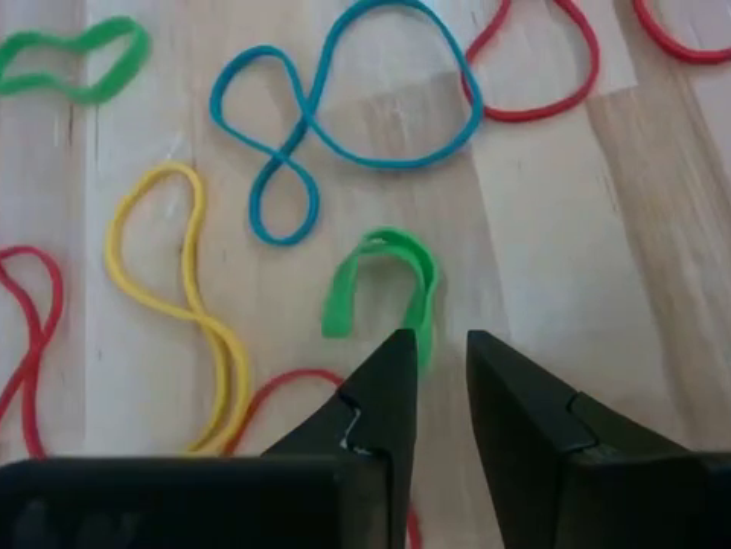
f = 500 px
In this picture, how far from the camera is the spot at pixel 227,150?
0.160 m.
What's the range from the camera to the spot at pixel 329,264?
0.139 m.
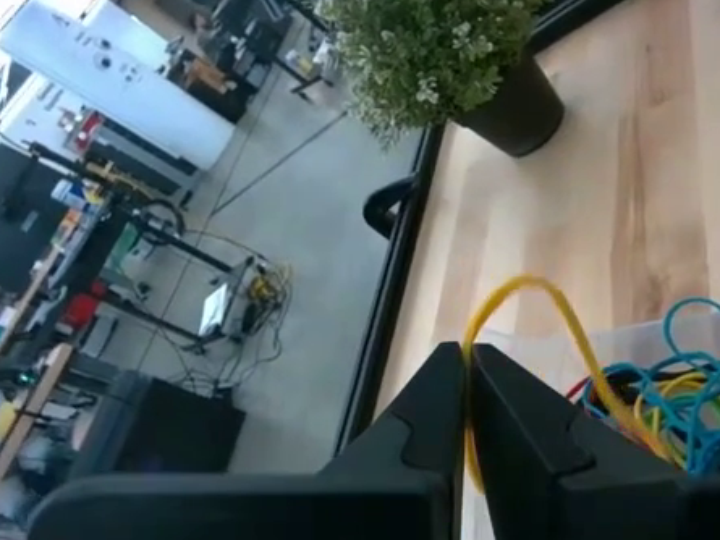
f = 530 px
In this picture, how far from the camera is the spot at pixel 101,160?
4.867 m.
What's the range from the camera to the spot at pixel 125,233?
3.107 m.
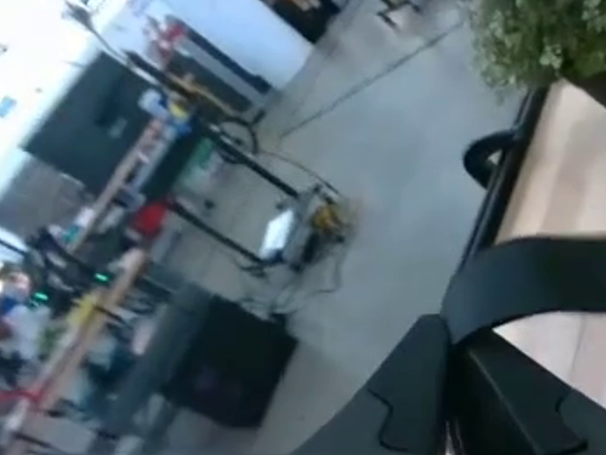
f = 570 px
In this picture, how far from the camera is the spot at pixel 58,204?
3.927 m.
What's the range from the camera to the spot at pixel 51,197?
3.982 m.
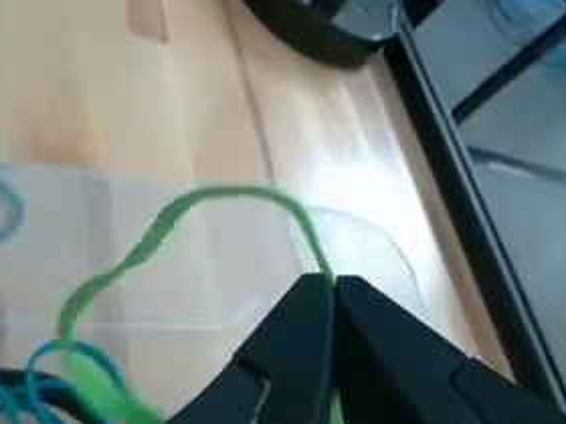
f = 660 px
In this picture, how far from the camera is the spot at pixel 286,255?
0.322 m.
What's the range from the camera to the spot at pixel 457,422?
0.063 m.
